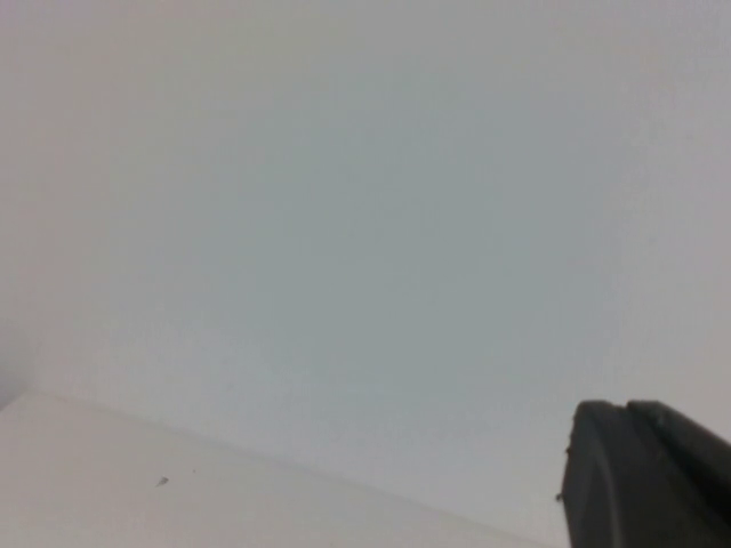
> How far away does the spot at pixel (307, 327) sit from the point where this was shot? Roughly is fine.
22 in
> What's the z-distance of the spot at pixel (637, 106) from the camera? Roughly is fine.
18 in
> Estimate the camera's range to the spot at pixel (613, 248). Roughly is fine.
19 in
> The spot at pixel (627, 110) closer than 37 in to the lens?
Yes
